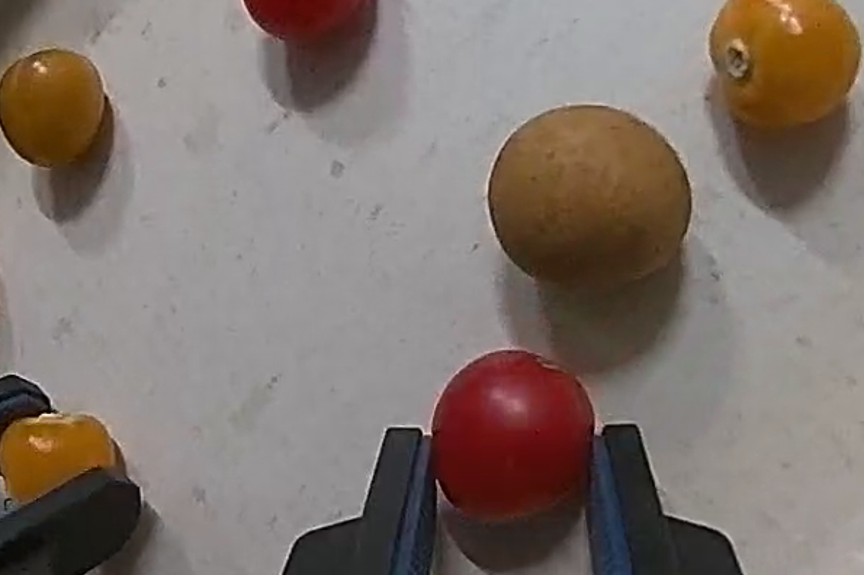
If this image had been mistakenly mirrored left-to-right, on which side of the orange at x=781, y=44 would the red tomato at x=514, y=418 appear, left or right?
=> right
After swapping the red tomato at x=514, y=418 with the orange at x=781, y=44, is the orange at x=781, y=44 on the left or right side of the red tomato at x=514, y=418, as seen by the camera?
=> left
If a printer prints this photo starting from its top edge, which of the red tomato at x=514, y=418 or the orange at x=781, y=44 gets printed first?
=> the orange
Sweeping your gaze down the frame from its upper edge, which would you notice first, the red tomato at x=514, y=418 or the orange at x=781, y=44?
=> the orange
